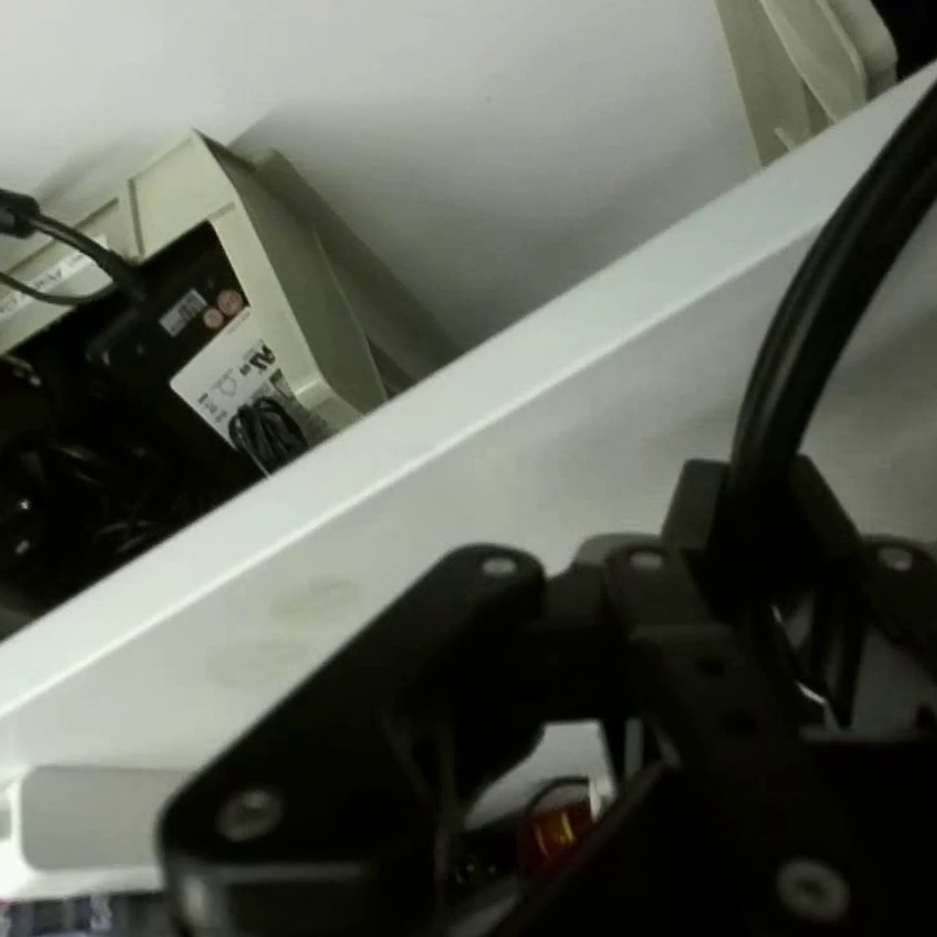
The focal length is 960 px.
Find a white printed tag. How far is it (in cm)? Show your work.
Pixel: (230, 368)
Opposite edges: (206, 345), (258, 395)
Size in the image = √((258 - 206)² + (395 - 345)²) = 72 px
Physical size ≈ 2.9 cm
Distance = focal length × physical size / size in the image = 960 × 2.9 / 72 = 38.7 cm
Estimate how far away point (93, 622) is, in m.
0.204
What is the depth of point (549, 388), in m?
0.178
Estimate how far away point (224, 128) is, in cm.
45.1
